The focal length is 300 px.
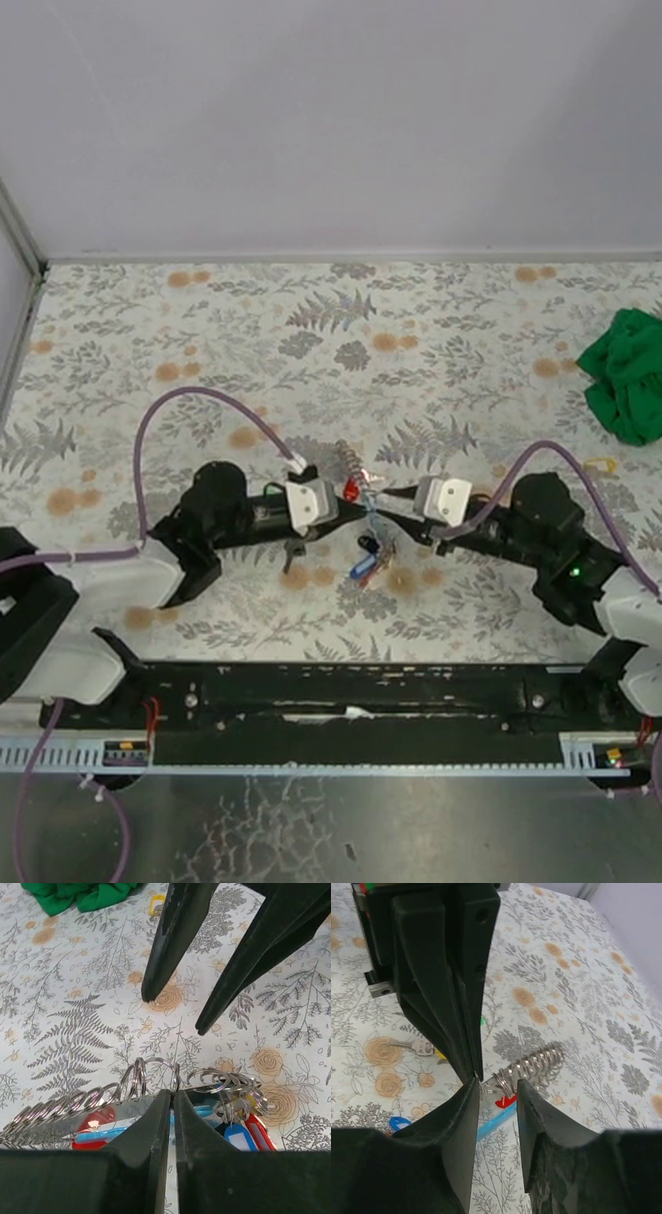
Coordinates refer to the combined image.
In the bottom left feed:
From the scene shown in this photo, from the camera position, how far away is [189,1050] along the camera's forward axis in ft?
0.974

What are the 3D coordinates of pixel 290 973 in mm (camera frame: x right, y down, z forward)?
(136, -82, 320)

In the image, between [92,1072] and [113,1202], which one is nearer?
[113,1202]

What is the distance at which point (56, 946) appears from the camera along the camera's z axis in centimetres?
45.8

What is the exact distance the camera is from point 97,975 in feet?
1.298

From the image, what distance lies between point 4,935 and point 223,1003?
0.531 meters

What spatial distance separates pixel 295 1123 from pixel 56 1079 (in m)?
0.238

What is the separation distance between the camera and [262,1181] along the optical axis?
0.104ft

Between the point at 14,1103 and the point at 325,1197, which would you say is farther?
the point at 14,1103

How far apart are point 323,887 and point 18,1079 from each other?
33.2cm

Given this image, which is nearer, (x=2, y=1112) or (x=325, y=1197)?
(x=325, y=1197)

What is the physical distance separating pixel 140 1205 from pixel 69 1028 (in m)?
0.321

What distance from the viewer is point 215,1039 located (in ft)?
0.970

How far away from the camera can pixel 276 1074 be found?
26.0 cm

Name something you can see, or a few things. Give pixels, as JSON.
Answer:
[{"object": "keyring", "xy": [154, 1077]}]

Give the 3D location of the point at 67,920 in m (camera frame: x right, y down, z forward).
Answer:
(-0.159, -0.207, 0.491)

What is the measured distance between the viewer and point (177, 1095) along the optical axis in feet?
0.440

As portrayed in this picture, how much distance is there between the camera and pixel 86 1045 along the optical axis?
0.334 meters
